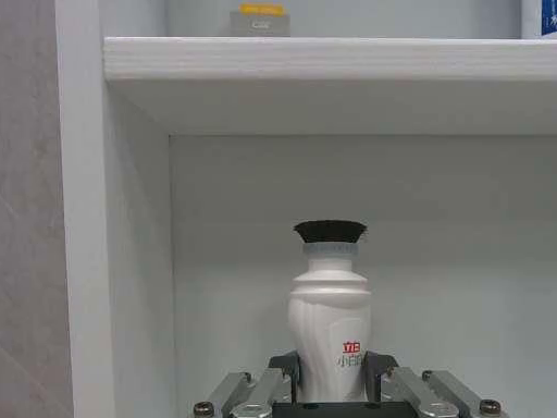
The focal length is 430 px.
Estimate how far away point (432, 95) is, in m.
0.191
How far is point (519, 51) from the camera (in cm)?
17.3
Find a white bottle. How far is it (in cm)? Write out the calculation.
Pixel: (330, 322)
Opposite edges: (288, 311), (370, 311)
Size in the image = 370 - 288 = 82 px
Real size ≈ 3.8 cm
Distance = focal length * real size / size in the image = 430 * 3.8 / 82 = 19.9 cm
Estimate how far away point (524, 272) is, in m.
0.277
